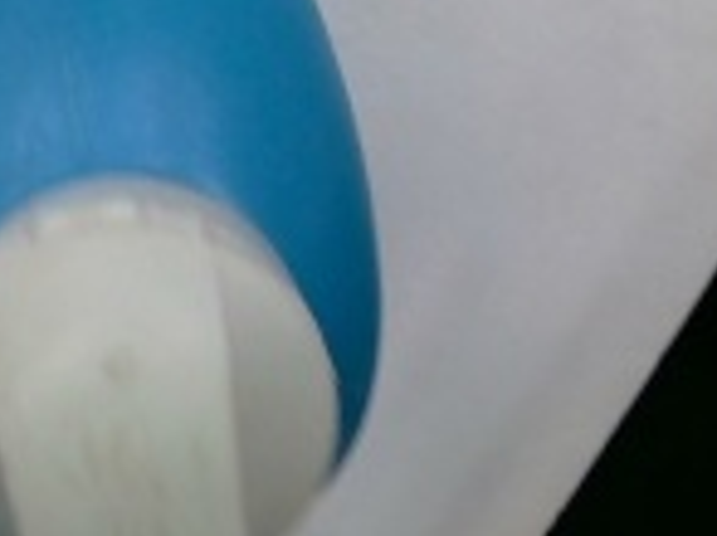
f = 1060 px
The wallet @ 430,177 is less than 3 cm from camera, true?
I can't find the wallet in this picture.
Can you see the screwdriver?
No
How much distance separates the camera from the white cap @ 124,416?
7.1 cm from the camera.
